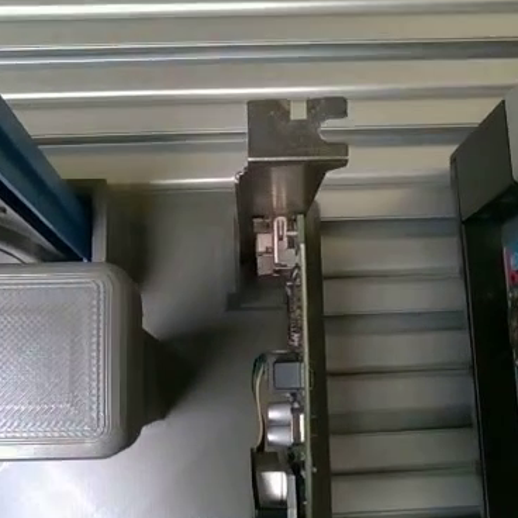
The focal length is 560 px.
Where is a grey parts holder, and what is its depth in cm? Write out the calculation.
Location: (42, 352)
Opposite edges: (43, 265), (46, 458)
Size in the image = √((46 − 43)² + (458 − 265)²) = 193 px
Real size ≈ 2.7 cm
Depth = focal length × real size / size in the image = 560 × 2.7 / 193 = 7.8 cm
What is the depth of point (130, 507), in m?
0.21
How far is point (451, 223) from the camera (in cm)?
23.0
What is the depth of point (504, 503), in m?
0.20
